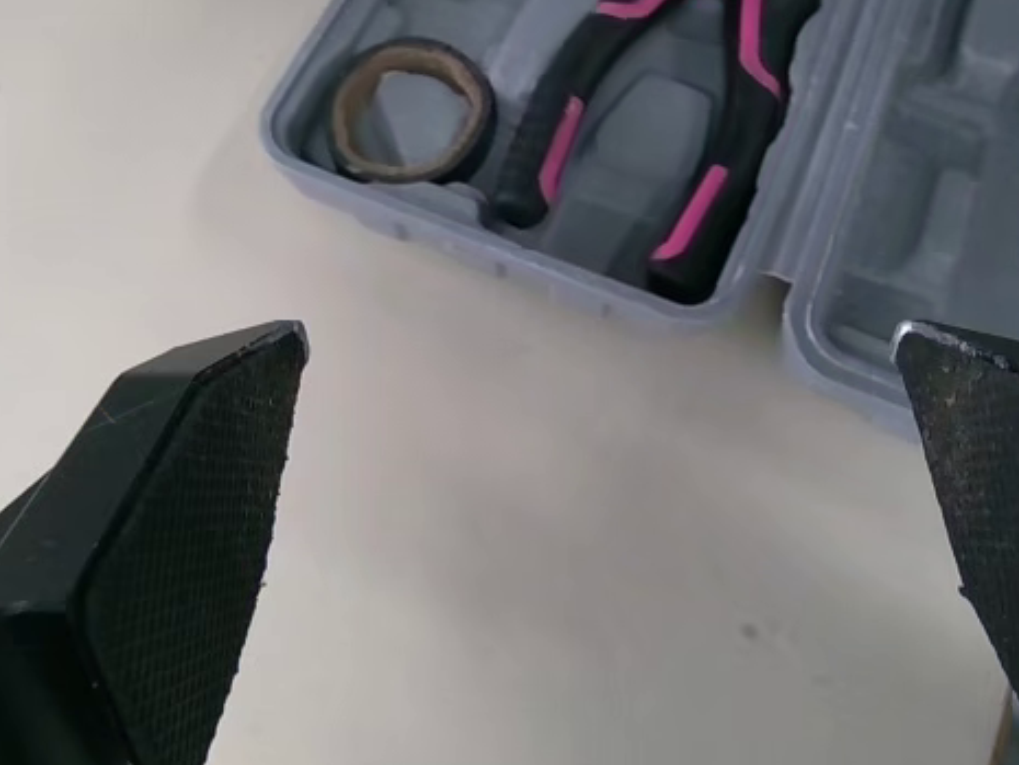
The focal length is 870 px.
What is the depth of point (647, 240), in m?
0.201
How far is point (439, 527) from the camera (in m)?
0.181
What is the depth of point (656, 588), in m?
0.177
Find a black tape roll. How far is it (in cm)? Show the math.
Location: (417, 55)
Opposite edges: (331, 110), (494, 110)
Span in the image = 494 - 331 = 163 px
True span ≈ 3.9 cm
Depth = focal length · true span / span in the image = 870 · 3.9 / 163 = 20.8 cm
